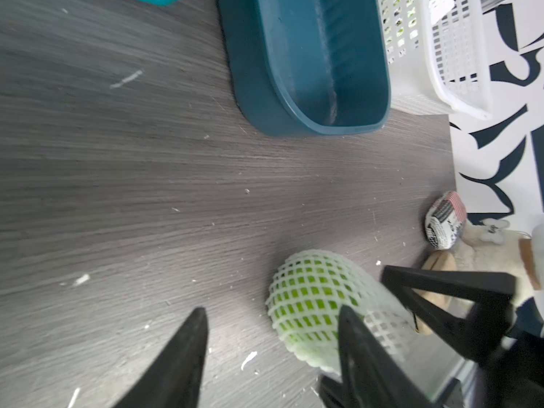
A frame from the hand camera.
Operator: Sideways move to line up with the dark blue tub seen at (302, 22), please.
Robot: 3.8 cm right.
Operator: How far does the camera sit from the dark blue tub seen at (302, 22)?
Robot: Roughly 26.8 cm.
